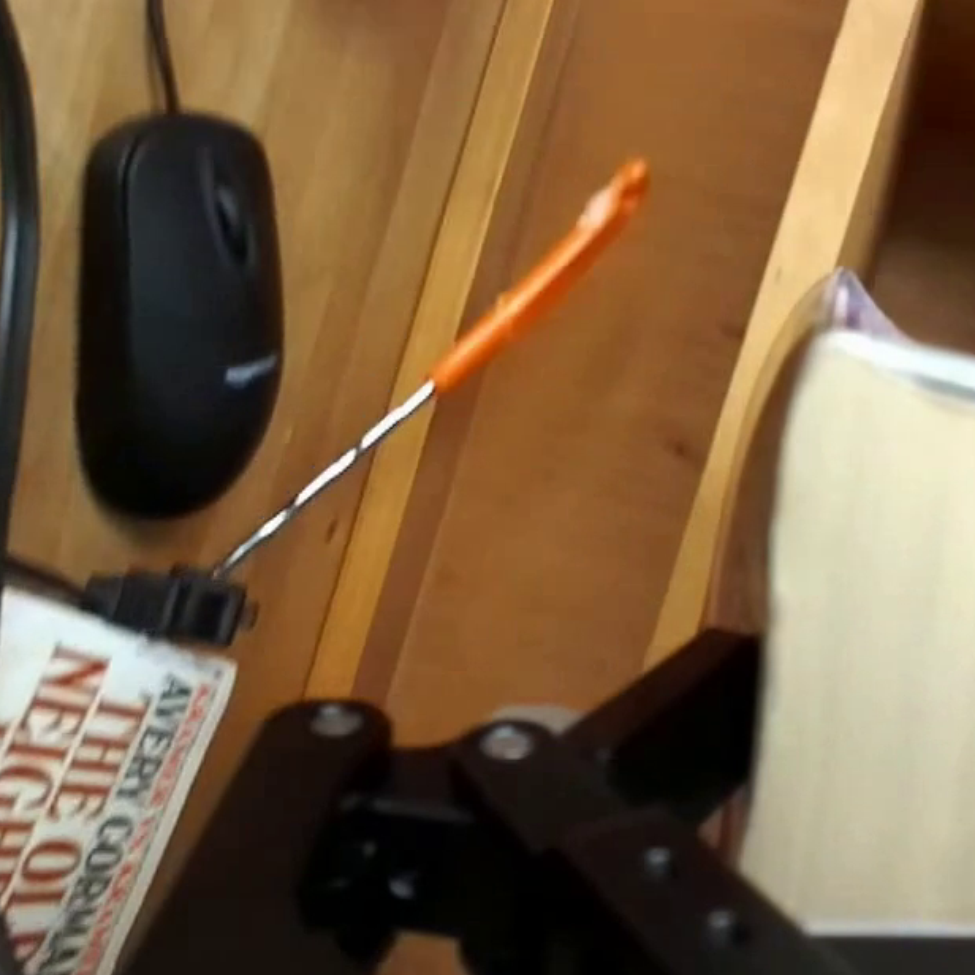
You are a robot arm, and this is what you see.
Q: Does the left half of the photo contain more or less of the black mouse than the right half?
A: more
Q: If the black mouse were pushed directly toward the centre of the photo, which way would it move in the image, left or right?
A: right
